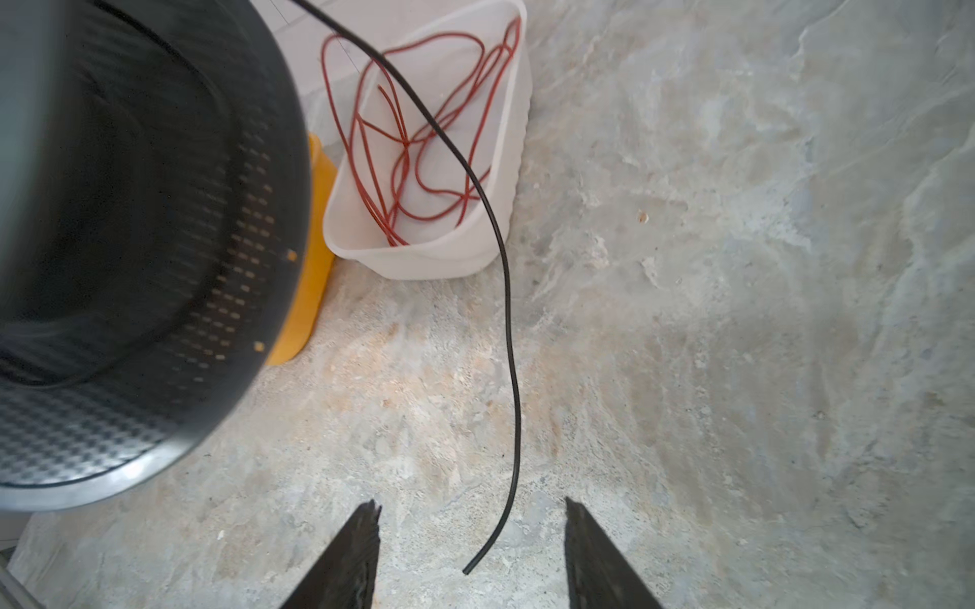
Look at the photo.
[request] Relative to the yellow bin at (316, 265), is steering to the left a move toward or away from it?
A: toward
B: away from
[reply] A
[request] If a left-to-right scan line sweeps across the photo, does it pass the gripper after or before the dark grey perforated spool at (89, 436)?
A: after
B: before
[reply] A
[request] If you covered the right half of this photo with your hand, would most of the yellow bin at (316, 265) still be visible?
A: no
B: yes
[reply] B
